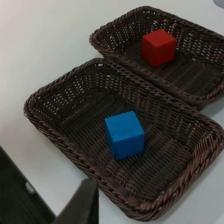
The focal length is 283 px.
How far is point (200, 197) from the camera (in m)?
0.41
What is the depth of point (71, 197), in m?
0.42
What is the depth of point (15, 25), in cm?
77.1
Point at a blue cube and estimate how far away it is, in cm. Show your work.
Pixel: (124, 134)
Endpoints: (118, 114), (132, 156)
Size in pixels = sqrt((132 - 118)**2 + (156 - 114)**2) = 44 px
Real size ~ 7.0 cm
Depth = focal length * real size / size in pixels = 283 * 7.0 / 44 = 45.0 cm
